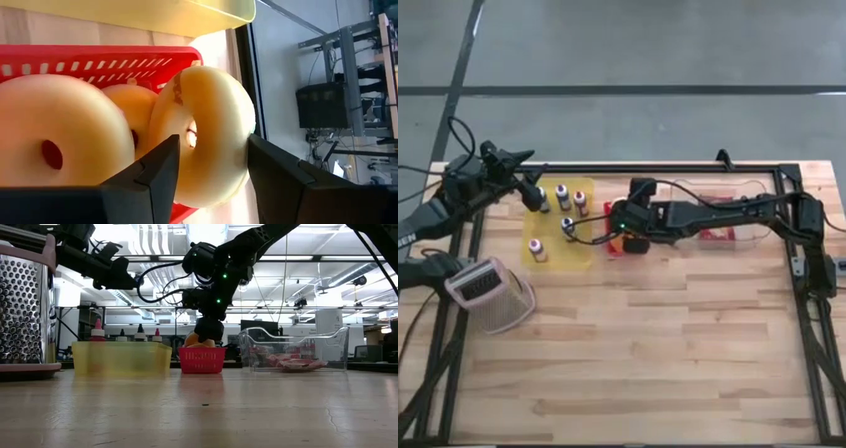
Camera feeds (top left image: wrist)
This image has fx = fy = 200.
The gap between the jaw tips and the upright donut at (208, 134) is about 12 mm.
